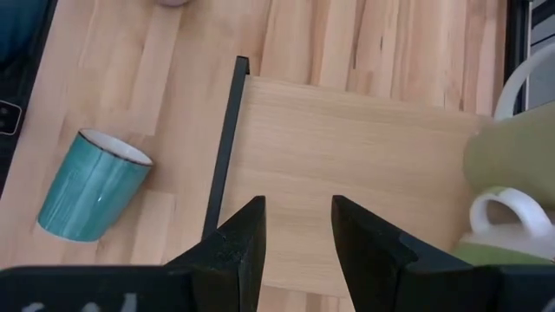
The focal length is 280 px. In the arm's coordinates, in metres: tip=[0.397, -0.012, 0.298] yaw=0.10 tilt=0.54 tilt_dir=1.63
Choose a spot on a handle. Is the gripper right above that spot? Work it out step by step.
Handle: at (506, 103)
Going straight down, the gripper lands at: (283, 207)
Error right in the image ≈ 0.204 m
Error up in the image ≈ 0.093 m
Image right, in the arm's axes = (cos(yaw), sin(yaw)) = (cos(0.10), sin(0.10)) = (0.995, 0.100)
Image up, in the arm's axes = (-sin(yaw), cos(yaw)) = (-0.100, 0.995)
Move = error right × image right + error up × image up = 0.204 × (0.995, 0.100) + 0.093 × (-0.100, 0.995) = (0.194, 0.113) m
Goal = tip + move = (0.397, -0.012) + (0.194, 0.113) = (0.591, 0.101) m
Length of the move = √(0.194² + 0.113²) = 0.225 m
Lined up (within 0.02 m)? 0.225 ≥ 0.02, so no
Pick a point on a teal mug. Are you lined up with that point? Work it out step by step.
Teal mug: at (105, 168)
Going straight down, the gripper lands at: (283, 207)
Error right in the image ≈ -0.200 m
Error up in the image ≈ 0.043 m
Image right, in the arm's axes = (cos(yaw), sin(yaw)) = (cos(0.10), sin(0.10)) = (0.995, 0.100)
Image up, in the arm's axes = (-sin(yaw), cos(yaw)) = (-0.100, 0.995)
Move = error right × image right + error up × image up = -0.200 × (0.995, 0.100) + 0.043 × (-0.100, 0.995) = (-0.203, 0.023) m
Goal = tip + move = (0.397, -0.012) + (-0.203, 0.023) = (0.194, 0.011) m
Length of the move = √((-0.203)² + 0.023²) = 0.204 m
Lined up (within 0.02 m)? 0.204 ≥ 0.02, so no
